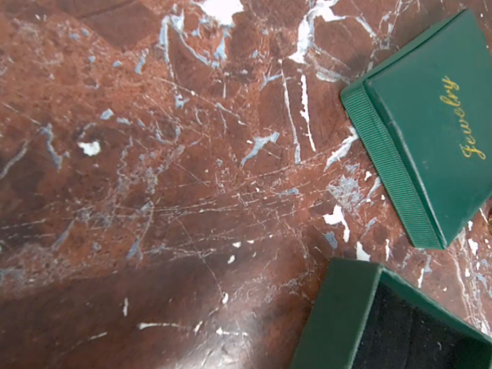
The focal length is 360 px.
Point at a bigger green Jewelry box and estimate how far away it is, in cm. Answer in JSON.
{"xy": [429, 106], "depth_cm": 17.1}
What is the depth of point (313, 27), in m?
0.172
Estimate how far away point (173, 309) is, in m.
0.138
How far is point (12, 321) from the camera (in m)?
0.117
